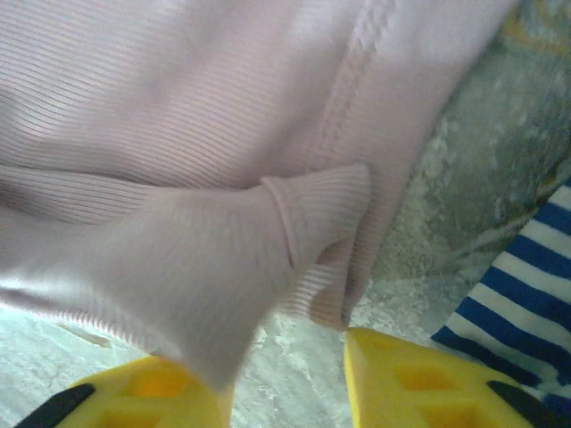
### Which side, left or right, should the arm veer to avoid clipping the striped fabric seen at (488, 332)?
left

### If the image centre were the origin and the x-axis pointed left, would the ribbed pink fabric seen at (147, 111)'s x value be negative or positive?
positive

### Using clock directions with 12 straight ahead, is the striped fabric seen at (488, 332) nearer 9 o'clock or 3 o'clock for someone in front of the camera facing it?
9 o'clock

### Which side should I shove the ribbed pink fabric seen at (147, 111) from, left or right, so it slides out of the frame across the more distant side edge?
left

